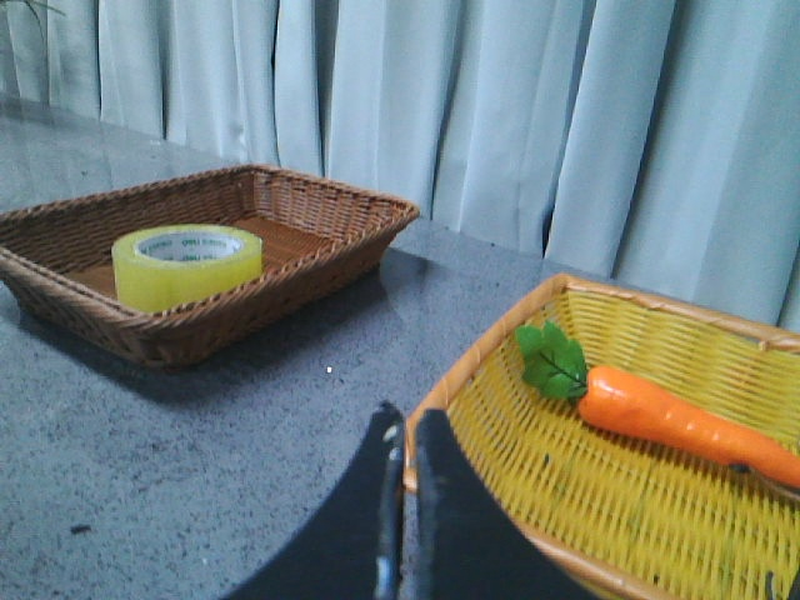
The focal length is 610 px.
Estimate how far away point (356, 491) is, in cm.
8.4
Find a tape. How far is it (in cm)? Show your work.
Location: (170, 265)
Endpoints: (114, 275), (260, 255)
Apparent size = √((260 - 114)² + (275 - 255)²) = 147 px
Actual size ≈ 10.6 cm
Distance = focal length · actual size / apparent size = 610 · 10.6 / 147 = 44.0 cm
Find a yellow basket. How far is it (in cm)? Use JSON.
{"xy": [645, 519], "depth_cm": 33.9}
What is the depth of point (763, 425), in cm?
42.1
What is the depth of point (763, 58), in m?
0.530
